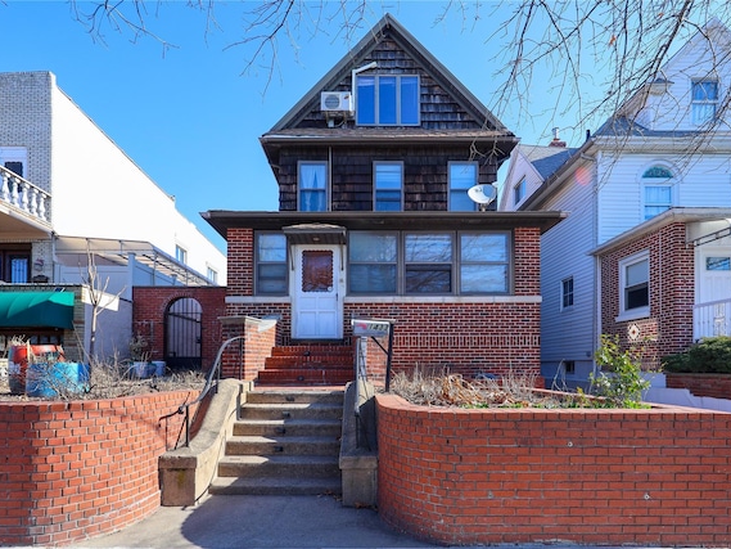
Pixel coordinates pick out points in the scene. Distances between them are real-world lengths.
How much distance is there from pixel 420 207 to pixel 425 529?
9169 mm

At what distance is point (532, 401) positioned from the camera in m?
5.05

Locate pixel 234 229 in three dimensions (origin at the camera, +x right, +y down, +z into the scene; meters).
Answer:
(-2.98, -1.03, 10.70)

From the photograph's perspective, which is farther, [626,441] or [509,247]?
[509,247]

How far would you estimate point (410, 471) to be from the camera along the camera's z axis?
422 centimetres

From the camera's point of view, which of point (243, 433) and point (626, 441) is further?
point (243, 433)

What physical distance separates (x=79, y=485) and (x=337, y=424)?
2.88 m

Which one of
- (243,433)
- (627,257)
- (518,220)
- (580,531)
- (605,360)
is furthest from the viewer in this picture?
(627,257)

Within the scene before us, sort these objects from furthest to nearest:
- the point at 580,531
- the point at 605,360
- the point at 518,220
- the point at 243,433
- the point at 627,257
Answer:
the point at 627,257, the point at 518,220, the point at 243,433, the point at 605,360, the point at 580,531

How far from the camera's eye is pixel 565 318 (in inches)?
620

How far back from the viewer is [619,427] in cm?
395

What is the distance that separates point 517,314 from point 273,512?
7.41m

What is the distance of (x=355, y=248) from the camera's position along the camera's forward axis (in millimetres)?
10935

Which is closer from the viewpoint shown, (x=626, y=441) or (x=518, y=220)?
(x=626, y=441)

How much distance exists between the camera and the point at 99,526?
13.4 feet

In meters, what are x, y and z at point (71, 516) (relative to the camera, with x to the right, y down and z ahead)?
(-2.49, 2.04, 3.95)

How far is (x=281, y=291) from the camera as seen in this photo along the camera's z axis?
35.5ft

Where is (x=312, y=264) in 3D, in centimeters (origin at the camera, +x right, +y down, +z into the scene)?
(-122, -24, 1093)

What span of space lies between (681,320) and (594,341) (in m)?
3.17

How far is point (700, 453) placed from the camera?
3.95 m

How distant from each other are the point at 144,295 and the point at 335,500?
10.2 metres

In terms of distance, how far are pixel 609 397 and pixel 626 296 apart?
9.33 meters

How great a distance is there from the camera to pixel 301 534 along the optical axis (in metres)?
4.15
